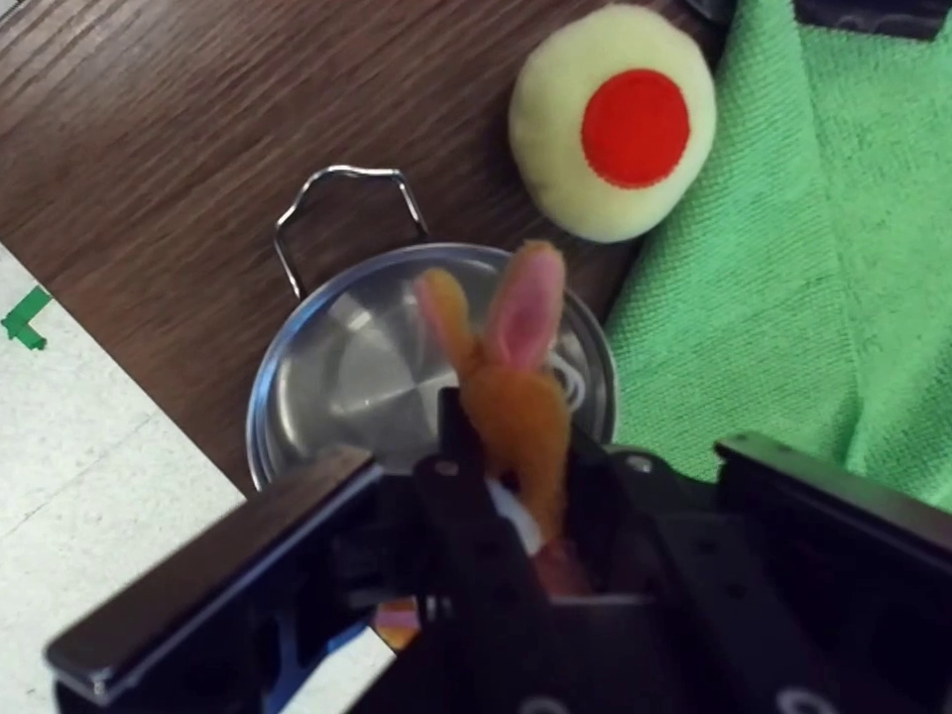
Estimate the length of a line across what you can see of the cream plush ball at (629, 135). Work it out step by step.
Real size ≈ 5.0 cm
Edges: (527, 60), (692, 181)
Apparent size = √((692 - 527)² + (181 - 60)²) = 205 px
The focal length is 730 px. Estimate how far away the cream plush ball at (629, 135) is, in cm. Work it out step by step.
Depth = focal length · real size / apparent size = 730 · 5.0 / 205 = 17.8 cm
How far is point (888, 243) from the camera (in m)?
0.21
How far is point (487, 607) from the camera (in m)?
0.09
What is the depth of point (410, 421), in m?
0.21
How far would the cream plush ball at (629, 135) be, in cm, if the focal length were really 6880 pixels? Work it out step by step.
Depth = focal length · real size / apparent size = 6880 · 5.0 / 205 = 167.8 cm
